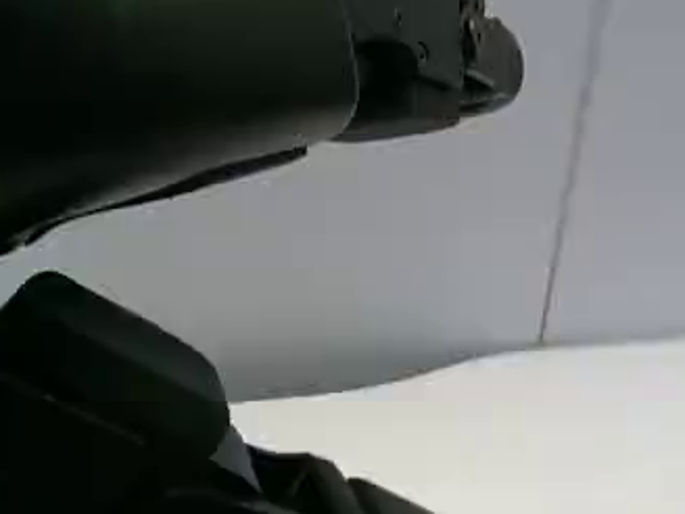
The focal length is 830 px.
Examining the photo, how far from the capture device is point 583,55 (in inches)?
17.11

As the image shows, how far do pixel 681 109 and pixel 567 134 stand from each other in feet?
0.220

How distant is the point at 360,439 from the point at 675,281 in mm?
223

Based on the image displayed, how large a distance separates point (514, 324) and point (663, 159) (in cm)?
12.5

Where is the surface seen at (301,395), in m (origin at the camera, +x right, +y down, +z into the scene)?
(-0.023, 0.081, 0.472)

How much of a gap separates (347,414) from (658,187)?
0.721ft

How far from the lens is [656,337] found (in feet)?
1.635

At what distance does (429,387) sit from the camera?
1.474 feet

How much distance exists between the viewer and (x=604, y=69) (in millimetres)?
439

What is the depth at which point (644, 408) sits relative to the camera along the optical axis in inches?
16.59

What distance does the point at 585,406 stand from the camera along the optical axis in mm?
426

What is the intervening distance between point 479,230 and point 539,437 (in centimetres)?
12.1

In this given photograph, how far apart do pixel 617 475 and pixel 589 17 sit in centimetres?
23.1

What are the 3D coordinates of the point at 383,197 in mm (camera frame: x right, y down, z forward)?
(22, -31, 444)

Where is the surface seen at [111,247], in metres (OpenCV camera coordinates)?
(-0.118, -0.004, 0.430)

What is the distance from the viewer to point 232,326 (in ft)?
1.493

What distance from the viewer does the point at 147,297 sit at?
44.1 centimetres

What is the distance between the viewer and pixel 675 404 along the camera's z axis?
0.424 meters
